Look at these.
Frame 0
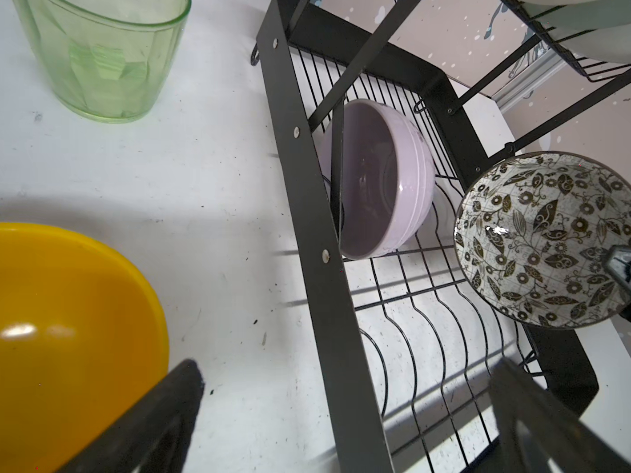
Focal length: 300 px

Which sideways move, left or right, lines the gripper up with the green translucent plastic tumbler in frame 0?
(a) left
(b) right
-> a
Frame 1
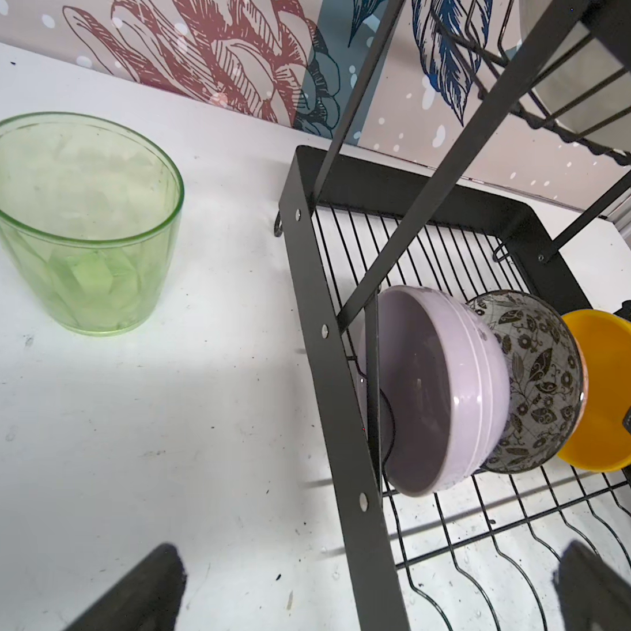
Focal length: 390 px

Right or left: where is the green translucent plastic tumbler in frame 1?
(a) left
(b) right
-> a
